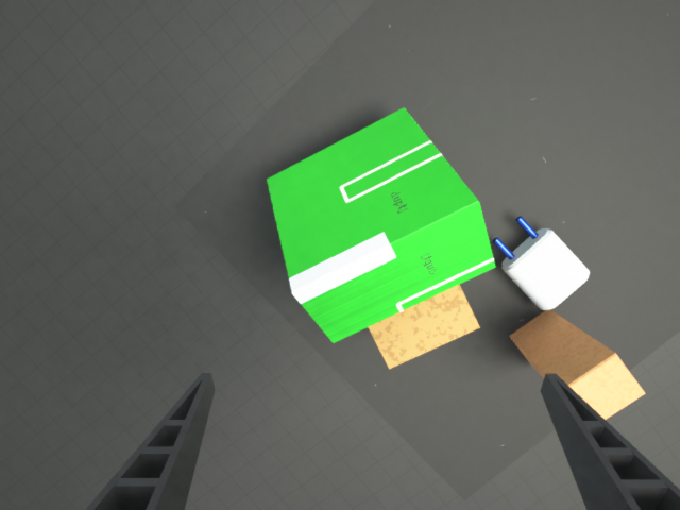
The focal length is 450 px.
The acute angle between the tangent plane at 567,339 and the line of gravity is 0°.
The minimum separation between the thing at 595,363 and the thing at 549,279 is 0.006 m.
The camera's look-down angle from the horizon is 81°.
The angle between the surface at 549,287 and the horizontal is 0°.
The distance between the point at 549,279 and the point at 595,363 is 0.065 m.
